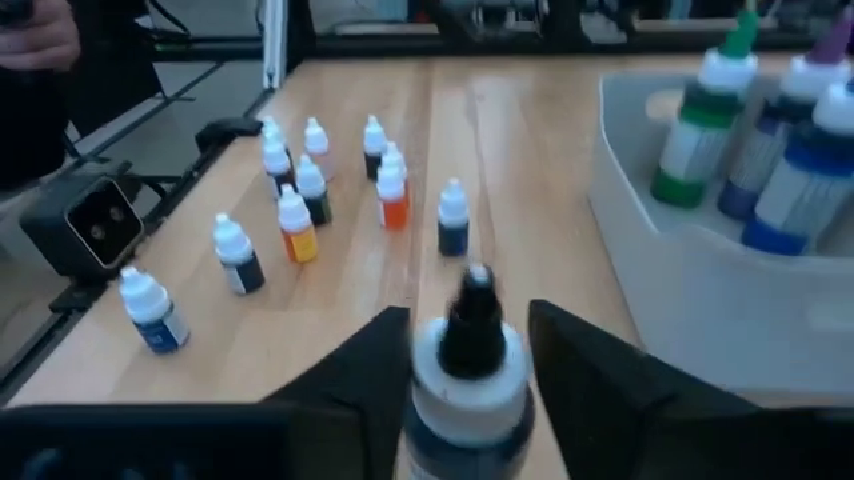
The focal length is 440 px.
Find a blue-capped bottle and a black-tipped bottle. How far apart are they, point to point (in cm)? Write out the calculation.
Blue-capped bottle: at (807, 191), depth: about 22.2 cm
Black-tipped bottle: at (470, 415), depth: about 9.0 cm
Gap across the image: about 19.7 cm
Depth gap = 22.2 - 9.0 = 13.2 cm
Straight-line distance = sqrt(gap across the image^2 + depth gap^2) = sqrt(19.7^2 + 13.2^2) = 23.7 cm
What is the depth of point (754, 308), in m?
0.153
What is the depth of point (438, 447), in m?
0.096
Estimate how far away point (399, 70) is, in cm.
55.8
